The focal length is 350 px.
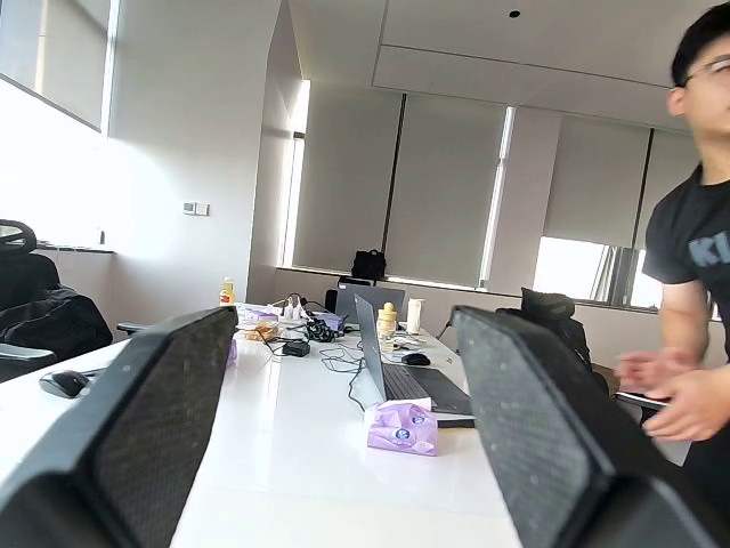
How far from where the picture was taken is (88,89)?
6.435ft

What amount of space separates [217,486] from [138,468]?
18.38 inches

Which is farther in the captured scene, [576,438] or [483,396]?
[483,396]

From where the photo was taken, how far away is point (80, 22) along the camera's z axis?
1826mm

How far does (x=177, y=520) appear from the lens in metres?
0.075

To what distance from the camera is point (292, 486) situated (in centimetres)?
47.1

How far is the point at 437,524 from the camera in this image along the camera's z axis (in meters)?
0.433

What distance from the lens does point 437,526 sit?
16.88 inches

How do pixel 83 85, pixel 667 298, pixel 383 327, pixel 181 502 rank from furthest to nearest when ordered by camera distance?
pixel 83 85 → pixel 383 327 → pixel 667 298 → pixel 181 502

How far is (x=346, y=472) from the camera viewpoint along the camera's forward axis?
520 mm

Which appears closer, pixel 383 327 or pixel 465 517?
pixel 465 517

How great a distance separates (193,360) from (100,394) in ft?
0.067

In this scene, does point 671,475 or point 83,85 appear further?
point 83,85

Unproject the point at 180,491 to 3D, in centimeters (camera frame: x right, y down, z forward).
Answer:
(-3.8, 4.3, 7.6)

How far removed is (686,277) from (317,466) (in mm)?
809

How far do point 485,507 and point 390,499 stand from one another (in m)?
0.133

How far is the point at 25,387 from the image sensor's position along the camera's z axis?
64.8 cm

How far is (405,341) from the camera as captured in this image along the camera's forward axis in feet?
4.810

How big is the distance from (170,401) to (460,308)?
0.249ft

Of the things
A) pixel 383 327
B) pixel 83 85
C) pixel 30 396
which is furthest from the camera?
pixel 83 85

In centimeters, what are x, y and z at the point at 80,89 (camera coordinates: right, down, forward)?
(-151.8, -114.4, 190.9)

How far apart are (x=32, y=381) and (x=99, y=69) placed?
7.234 feet

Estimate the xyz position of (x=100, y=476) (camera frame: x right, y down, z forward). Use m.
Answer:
(-0.039, 0.028, 0.054)
